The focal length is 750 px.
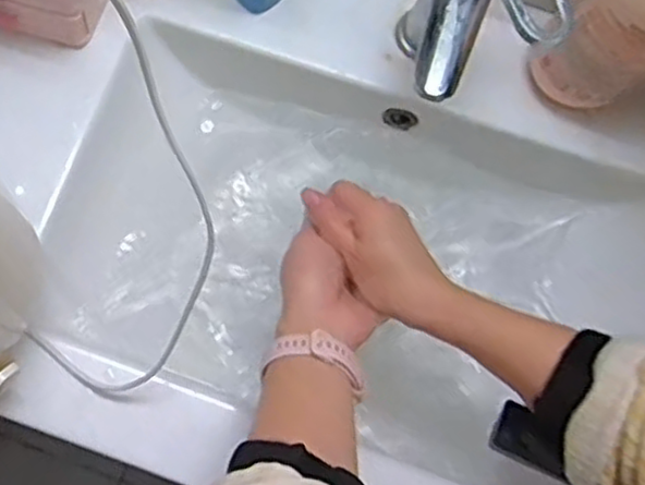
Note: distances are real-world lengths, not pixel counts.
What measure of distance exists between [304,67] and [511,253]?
24.6 centimetres

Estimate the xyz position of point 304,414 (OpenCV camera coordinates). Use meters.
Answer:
(-0.014, 0.098, 0.445)

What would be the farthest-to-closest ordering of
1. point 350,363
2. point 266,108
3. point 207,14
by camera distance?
1. point 266,108
2. point 207,14
3. point 350,363

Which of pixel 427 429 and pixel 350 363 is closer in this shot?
pixel 350 363

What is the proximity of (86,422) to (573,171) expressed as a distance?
0.44 m

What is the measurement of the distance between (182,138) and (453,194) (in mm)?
249

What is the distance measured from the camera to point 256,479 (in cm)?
37.1

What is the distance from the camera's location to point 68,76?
590 mm

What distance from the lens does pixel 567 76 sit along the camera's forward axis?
0.60 meters

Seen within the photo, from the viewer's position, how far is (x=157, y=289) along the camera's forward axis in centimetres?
63.7

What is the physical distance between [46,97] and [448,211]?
0.37 meters

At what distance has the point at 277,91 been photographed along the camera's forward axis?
0.66 m

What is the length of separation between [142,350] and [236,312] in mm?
88

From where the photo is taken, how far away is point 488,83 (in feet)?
2.09

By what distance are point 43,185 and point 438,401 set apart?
0.37m

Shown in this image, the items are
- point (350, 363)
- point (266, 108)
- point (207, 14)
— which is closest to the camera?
point (350, 363)

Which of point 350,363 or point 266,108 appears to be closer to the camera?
point 350,363

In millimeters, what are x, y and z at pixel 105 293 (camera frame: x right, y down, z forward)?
(-183, 43, 608)

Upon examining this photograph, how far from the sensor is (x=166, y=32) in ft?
2.06

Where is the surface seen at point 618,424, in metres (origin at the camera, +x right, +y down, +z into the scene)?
(0.155, 0.097, 0.455)

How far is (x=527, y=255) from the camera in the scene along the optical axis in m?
0.70

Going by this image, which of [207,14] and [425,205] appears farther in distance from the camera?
[425,205]

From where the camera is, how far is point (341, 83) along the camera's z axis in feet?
2.10
